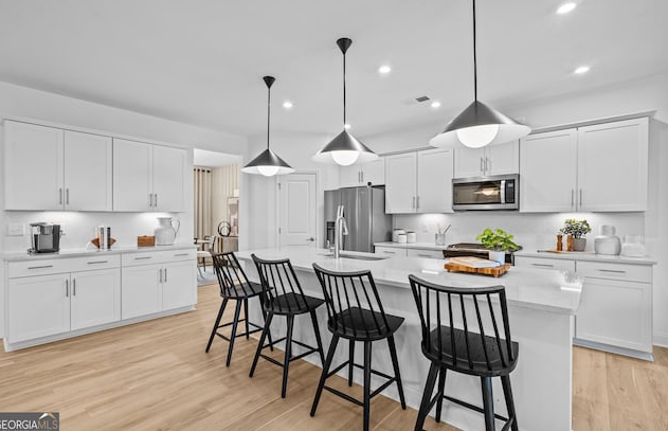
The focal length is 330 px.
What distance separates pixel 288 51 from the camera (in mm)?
2863

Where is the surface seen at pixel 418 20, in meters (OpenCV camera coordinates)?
(0.61, -1.42, 2.42)

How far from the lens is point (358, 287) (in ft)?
8.35

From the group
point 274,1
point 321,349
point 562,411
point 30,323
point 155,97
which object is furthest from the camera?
point 155,97

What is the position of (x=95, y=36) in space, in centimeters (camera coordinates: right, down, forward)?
(-188, -141, 261)

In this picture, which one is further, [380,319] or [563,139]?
[563,139]

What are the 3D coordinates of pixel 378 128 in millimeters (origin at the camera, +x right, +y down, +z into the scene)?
(701, -1370, 5242)

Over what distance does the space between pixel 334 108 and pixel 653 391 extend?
4.10m

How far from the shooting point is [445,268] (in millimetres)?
2465

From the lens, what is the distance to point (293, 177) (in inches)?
222

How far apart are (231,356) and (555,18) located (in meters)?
3.72

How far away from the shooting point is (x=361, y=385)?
8.31 feet

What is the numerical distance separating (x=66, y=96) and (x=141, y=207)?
4.90 ft

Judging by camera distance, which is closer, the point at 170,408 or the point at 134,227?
the point at 170,408

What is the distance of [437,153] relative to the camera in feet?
15.6

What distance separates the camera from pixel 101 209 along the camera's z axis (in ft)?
13.1

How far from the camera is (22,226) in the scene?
142 inches

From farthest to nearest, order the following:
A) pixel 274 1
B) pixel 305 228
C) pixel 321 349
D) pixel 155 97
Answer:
1. pixel 305 228
2. pixel 155 97
3. pixel 321 349
4. pixel 274 1

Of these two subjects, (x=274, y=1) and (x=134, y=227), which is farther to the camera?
(x=134, y=227)

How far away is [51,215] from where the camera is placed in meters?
3.84

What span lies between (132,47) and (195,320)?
3.09m

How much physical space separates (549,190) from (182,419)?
4172mm

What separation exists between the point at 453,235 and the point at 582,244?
5.09 feet
